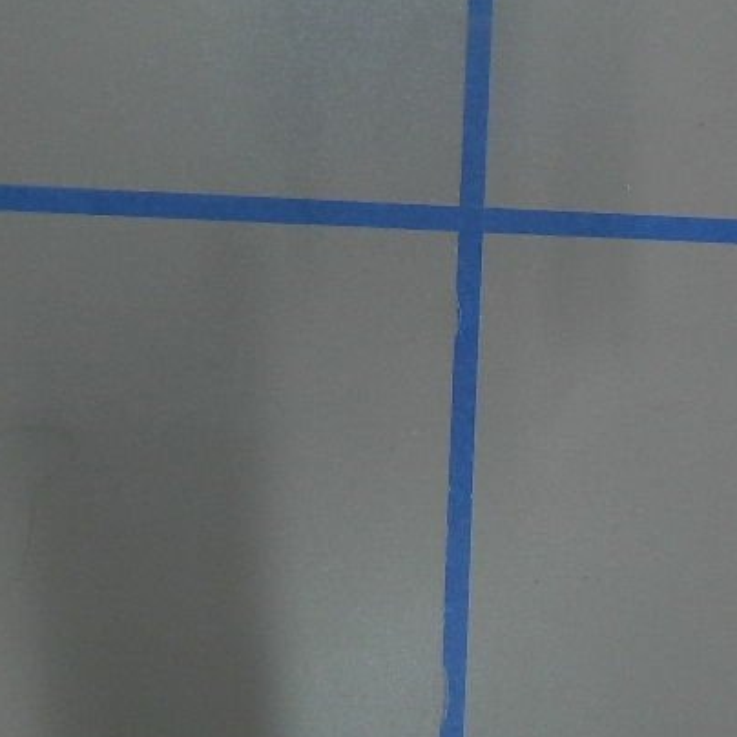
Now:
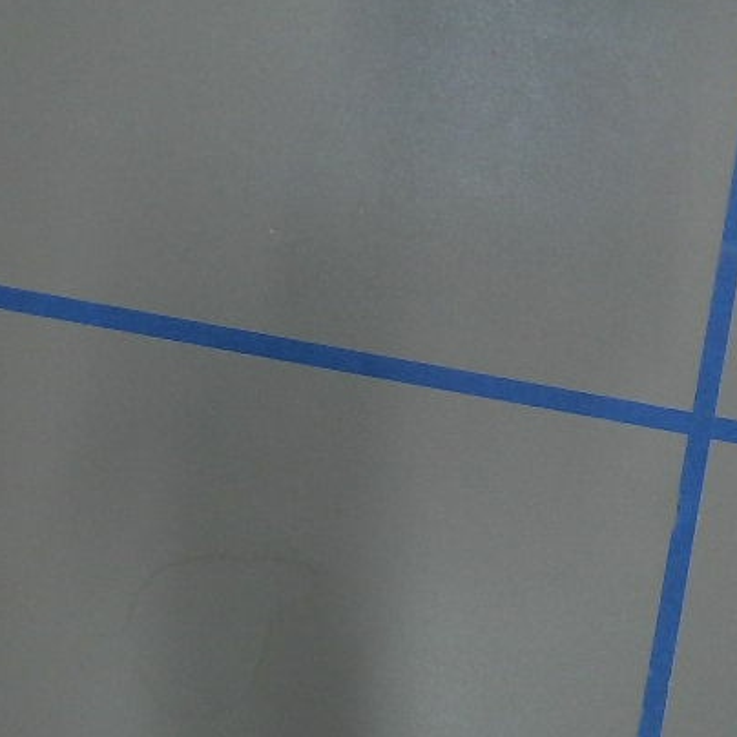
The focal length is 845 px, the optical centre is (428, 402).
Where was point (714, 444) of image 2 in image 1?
[486, 237]
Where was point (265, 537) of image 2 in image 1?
[15, 404]
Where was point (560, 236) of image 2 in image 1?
[291, 31]
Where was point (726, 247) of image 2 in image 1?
[473, 22]
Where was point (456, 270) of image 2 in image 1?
[181, 84]
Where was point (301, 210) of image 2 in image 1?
out of view
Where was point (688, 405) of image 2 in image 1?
[455, 201]
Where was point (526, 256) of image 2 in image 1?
[256, 58]
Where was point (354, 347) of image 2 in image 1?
[81, 184]
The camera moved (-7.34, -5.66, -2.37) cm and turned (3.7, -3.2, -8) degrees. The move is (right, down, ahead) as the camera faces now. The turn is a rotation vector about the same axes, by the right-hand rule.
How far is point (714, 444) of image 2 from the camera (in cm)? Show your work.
Match in image 1: (486, 237)
Lens distortion: small
With the camera's turn undone = (486, 237) rotated by (-3.7, 3.2, 8) degrees = (551, 305)
Shift in x = 551 − 714 = -163 px
Pixels from centre = 551 − 428 = 123 px
Depth = (focal length × move right − pixels from centre × move ahead) ÷ shift = (845 × (-7.34) − 123 × (-2.37)) ÷ (-163) = (-6202.3 − (-291.51)) ÷ (-163) = -5910.79 ÷ (-163) = 36.3 cm
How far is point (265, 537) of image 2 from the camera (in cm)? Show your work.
Match in image 1: (15, 404)
Lens distortion: small
With the camera's turn undone = (15, 404) rotated by (-3.7, 3.2, 8) degrees = (72, 405)
Shift in x = 72 − 265 = -193 px
Pixels from centre = 72 − 428 = -356 px
Depth = (focal length × move right − pixels from centre × move ahead) ÷ shift = (845 × (-7.34) − (-356) × (-2.37)) ÷ (-193) = (-6202.3 − 843.72) ÷ (-193) = -7046.02 ÷ (-193) = 36.5 cm
